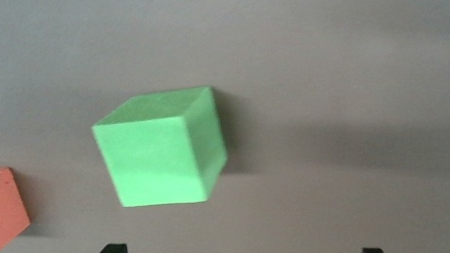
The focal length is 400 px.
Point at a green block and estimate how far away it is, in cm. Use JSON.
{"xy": [161, 141], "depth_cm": 24.3}
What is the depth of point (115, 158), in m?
0.251
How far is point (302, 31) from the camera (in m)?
0.267
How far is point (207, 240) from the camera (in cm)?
34.0
